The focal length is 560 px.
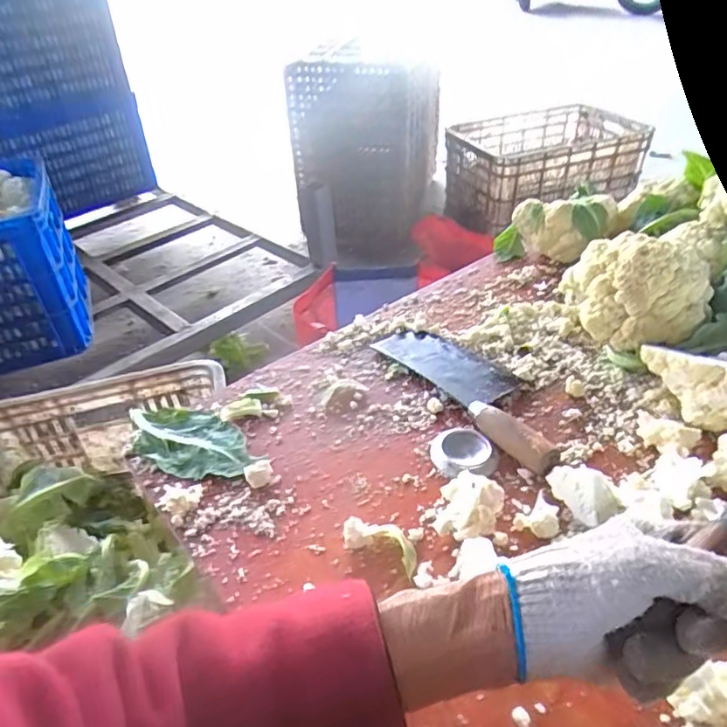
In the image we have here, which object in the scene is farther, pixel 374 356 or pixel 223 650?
pixel 374 356

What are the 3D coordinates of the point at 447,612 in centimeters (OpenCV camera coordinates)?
(4.5, 13.1, 29.6)

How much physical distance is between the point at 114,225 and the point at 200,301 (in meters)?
0.422

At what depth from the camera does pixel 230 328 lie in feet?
3.804

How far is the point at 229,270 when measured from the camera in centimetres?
153.9

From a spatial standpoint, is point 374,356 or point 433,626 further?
point 374,356

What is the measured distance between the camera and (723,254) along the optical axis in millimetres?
636

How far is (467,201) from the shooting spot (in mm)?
1526

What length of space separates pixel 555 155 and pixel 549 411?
3.301 feet

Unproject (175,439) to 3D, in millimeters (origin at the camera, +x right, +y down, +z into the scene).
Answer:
(-190, 76, 566)

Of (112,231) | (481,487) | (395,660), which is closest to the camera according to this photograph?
(395,660)

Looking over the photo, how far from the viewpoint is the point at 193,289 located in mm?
1485

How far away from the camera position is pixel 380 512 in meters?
0.480

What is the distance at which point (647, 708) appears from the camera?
0.351 metres

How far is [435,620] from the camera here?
29.5 cm

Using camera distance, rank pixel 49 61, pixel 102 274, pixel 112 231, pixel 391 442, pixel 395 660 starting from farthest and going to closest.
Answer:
pixel 49 61 → pixel 112 231 → pixel 102 274 → pixel 391 442 → pixel 395 660

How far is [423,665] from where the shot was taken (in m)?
0.290

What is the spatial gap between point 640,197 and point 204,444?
64.8 cm

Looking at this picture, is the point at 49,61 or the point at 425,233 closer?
the point at 425,233

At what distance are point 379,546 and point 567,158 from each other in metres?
1.229

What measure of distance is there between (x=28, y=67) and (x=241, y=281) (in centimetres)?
102.7

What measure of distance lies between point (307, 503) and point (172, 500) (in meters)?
0.117

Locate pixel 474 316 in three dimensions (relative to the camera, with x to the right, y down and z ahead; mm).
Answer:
(140, -59, 704)
